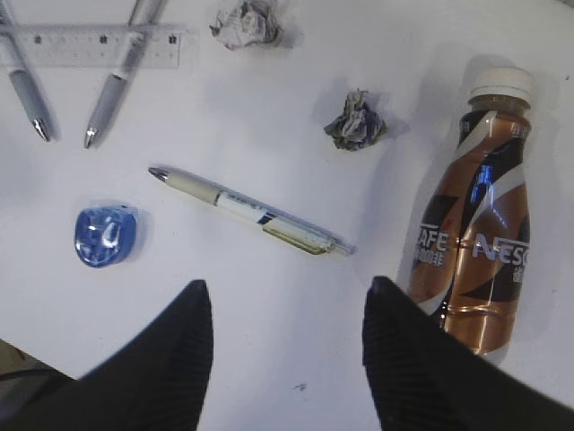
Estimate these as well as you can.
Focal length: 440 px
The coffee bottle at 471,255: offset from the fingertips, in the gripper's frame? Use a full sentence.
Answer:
Go 9.9 centimeters to the right, 5.0 centimeters down and 9.6 centimeters forward.
